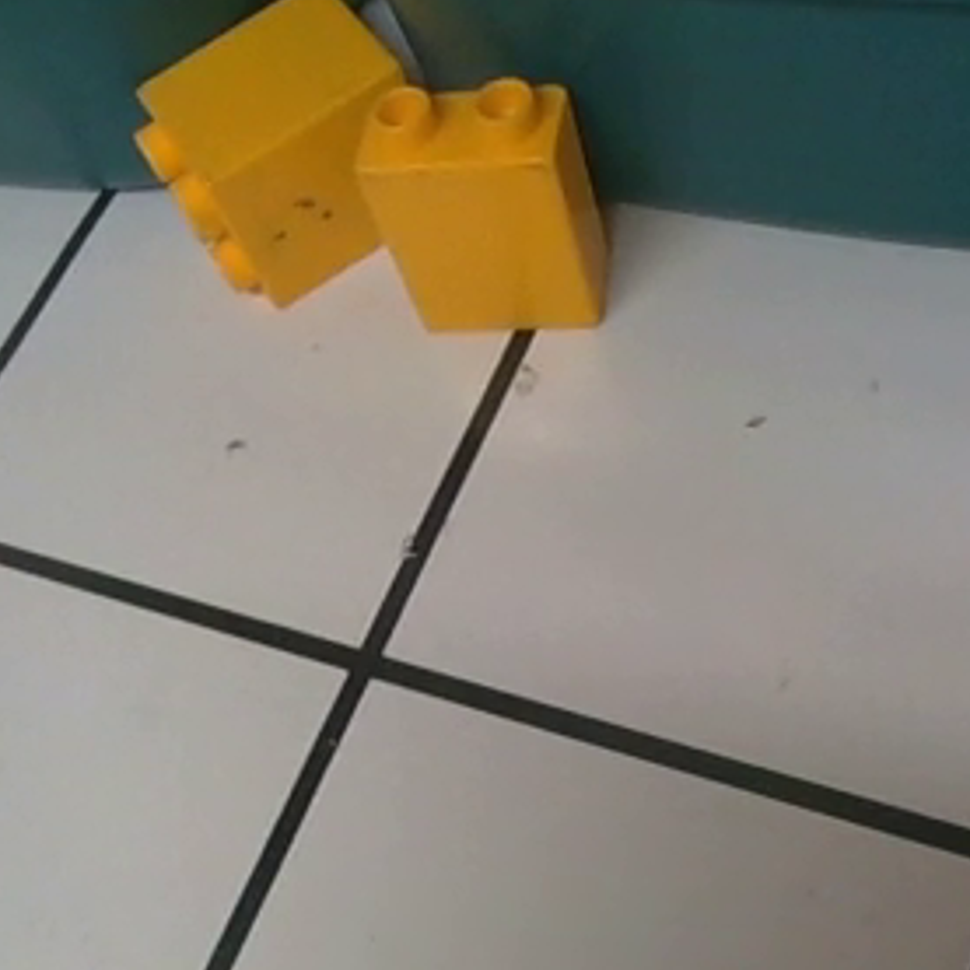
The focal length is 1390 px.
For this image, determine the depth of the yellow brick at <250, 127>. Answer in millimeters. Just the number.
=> 228
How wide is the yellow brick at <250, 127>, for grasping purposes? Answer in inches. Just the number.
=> 1.7
